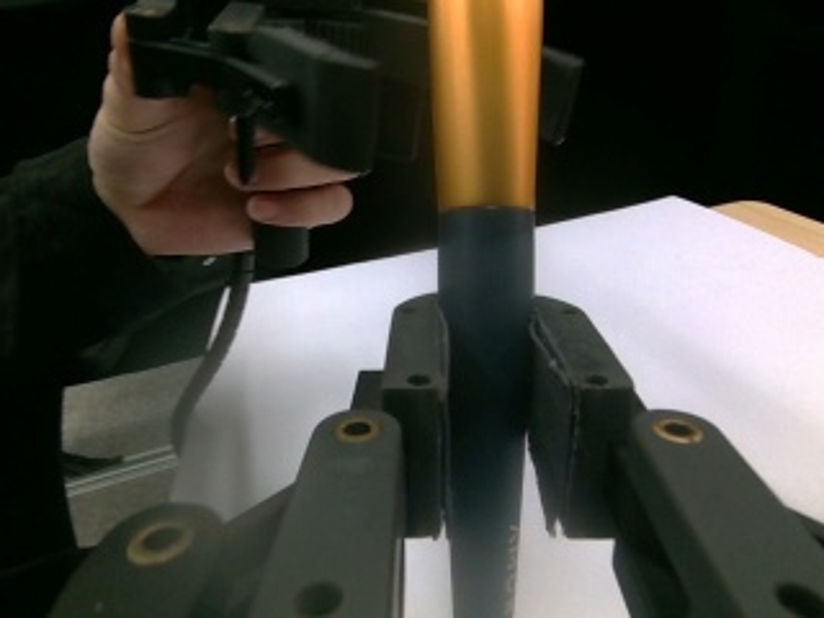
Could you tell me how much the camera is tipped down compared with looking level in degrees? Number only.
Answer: 28
